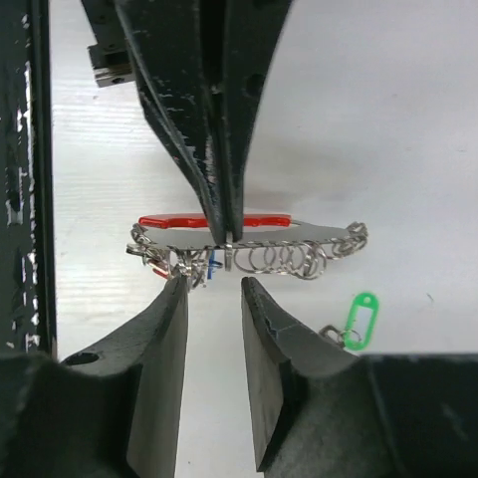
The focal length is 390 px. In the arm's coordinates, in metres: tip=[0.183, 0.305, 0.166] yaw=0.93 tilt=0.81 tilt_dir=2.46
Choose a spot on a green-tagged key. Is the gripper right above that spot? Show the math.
Green-tagged key: pixel (364, 308)
Going straight down, the gripper lands at: (212, 271)
Offset right in the image ≈ 0.129 m
Offset up in the image ≈ -0.051 m
Image right, in the arm's axes = (cos(yaw), sin(yaw)) = (cos(0.93), sin(0.93)) = (0.598, 0.802)
Image up, in the arm's axes = (-sin(yaw), cos(yaw)) = (-0.802, 0.598)
Move = offset right × image right + offset up × image up = 0.129 × (0.598, 0.802) + (-0.051) × (-0.802, 0.598) = (0.118, 0.073) m
Goal = tip + move = (0.183, 0.305) + (0.118, 0.073) = (0.301, 0.378) m
Length of the move = √(0.118² + 0.073²) = 0.139 m
Lined up (within 0.02 m)? 0.139 ≥ 0.02, so no
